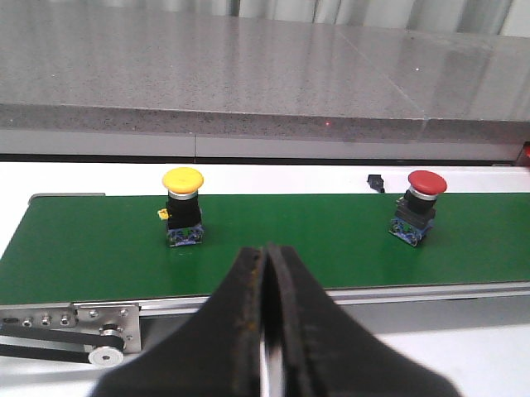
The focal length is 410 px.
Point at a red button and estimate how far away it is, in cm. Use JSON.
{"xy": [427, 182], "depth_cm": 40.8}
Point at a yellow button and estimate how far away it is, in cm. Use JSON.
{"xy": [185, 179], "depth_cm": 37.9}
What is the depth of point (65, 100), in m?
0.591
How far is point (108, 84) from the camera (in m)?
0.655
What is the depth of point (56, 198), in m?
0.448
